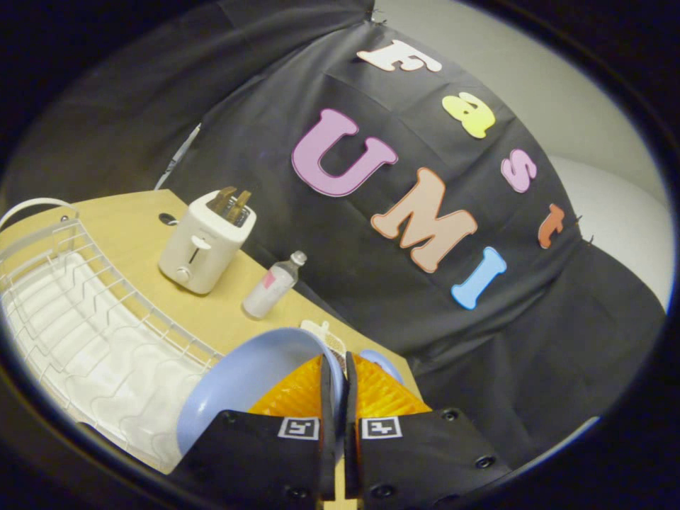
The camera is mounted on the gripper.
Of pixel 274,170 and the white toaster near 205,244, the shallower in depth is the white toaster near 205,244.
The distance between the lens and pixel 533,266 is 84 centimeters.
The camera sees pixel 502,299 at a depth of 86 centimeters.
The range from the camera to pixel 346,328 is 74 centimeters.
The distance from the camera to pixel 397,357 is 80 centimeters.
The distance from the camera to pixel 240,145 is 72 centimeters.
